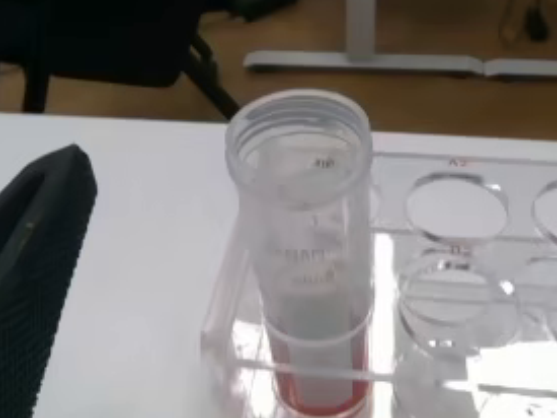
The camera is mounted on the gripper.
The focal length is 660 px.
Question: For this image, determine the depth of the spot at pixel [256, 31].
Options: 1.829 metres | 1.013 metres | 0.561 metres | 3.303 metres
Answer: 1.829 metres

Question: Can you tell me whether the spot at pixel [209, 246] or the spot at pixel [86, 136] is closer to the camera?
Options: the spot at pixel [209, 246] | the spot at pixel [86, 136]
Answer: the spot at pixel [209, 246]

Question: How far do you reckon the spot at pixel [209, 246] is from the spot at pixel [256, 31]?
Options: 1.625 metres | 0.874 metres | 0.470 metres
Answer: 1.625 metres

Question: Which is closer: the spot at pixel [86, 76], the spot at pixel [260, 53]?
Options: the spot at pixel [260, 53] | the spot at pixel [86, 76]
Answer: the spot at pixel [86, 76]

